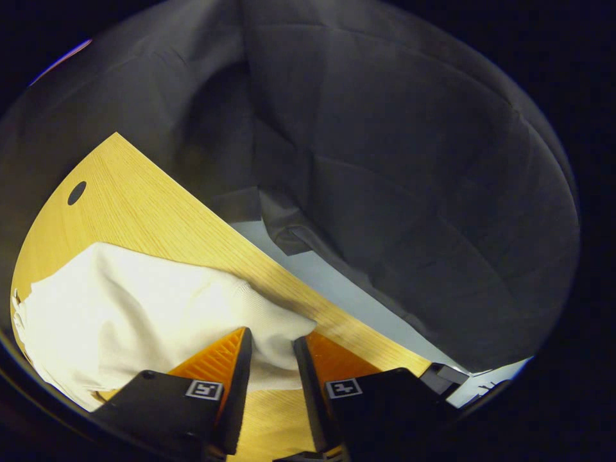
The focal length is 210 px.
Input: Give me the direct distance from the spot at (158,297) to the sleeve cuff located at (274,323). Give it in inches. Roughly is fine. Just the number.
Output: 4
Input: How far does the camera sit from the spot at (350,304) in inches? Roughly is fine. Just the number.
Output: 34
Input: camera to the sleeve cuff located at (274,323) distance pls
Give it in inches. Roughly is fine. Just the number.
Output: 5
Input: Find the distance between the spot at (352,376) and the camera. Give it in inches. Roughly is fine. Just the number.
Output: 3
